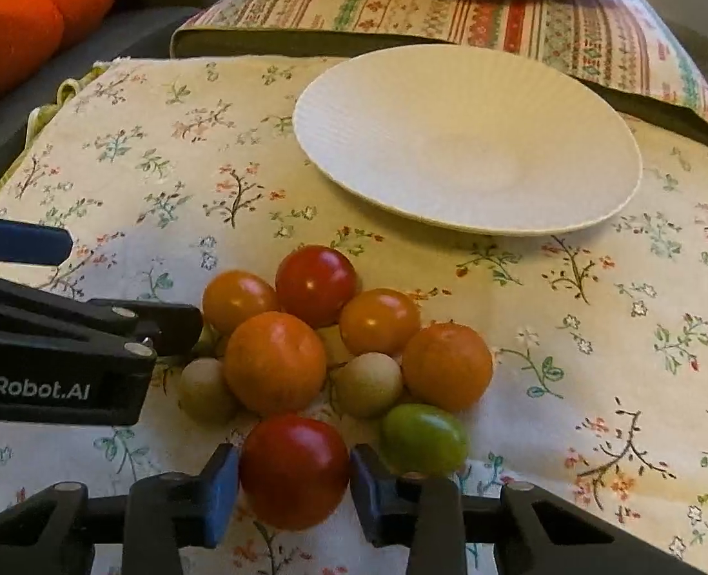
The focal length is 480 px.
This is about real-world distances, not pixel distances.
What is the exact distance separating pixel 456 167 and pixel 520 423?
167mm

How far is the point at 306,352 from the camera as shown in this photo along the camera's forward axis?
0.184 m

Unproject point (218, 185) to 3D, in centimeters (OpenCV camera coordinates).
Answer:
(-8.5, -6.7, 29.6)

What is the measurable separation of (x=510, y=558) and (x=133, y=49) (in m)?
0.575

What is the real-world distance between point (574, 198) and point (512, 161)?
0.065 metres

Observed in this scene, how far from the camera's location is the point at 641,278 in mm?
239

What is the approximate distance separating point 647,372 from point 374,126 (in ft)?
0.718

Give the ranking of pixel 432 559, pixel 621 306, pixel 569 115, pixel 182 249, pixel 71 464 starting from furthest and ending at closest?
pixel 569 115
pixel 182 249
pixel 621 306
pixel 71 464
pixel 432 559

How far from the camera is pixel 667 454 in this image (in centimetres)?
17.2

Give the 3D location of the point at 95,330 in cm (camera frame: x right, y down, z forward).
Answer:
(-6.5, 1.0, 10.8)

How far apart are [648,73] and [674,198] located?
12.1cm

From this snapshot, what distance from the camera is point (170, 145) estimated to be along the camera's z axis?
1.112 ft

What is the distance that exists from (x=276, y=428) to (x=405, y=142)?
8.83 inches

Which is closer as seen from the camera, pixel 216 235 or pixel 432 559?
pixel 432 559

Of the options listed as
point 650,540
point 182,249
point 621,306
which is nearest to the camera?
point 650,540

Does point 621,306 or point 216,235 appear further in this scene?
point 216,235

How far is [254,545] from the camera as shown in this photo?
0.161m

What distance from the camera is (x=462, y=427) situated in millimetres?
171

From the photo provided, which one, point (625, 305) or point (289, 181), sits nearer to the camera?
point (625, 305)

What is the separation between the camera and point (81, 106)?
0.366 meters

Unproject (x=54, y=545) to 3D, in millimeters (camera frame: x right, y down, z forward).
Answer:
(-46, 39, 56)

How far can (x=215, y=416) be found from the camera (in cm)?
18.8

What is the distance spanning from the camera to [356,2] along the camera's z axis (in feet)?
1.288
